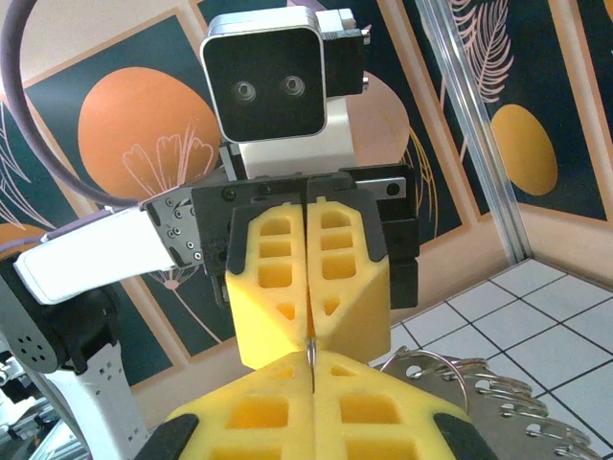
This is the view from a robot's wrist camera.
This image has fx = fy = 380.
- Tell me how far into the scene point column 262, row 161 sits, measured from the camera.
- 17.8 centimetres, roughly.
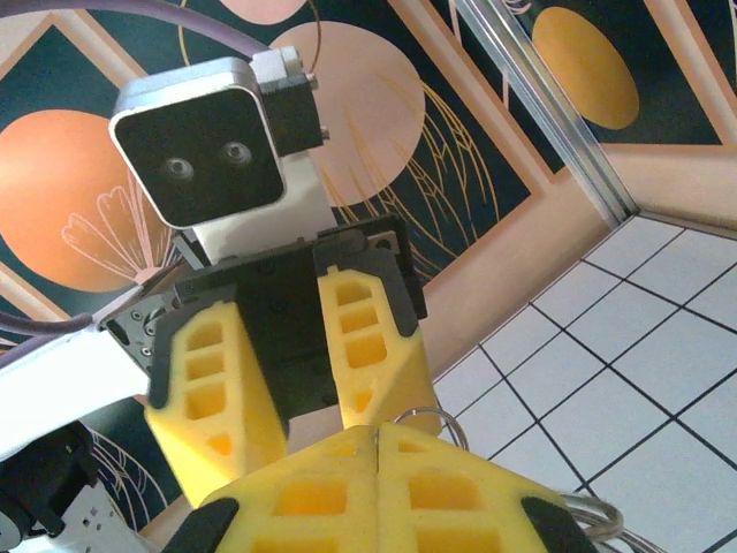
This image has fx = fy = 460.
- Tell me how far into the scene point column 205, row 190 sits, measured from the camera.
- 14.4 centimetres, roughly.
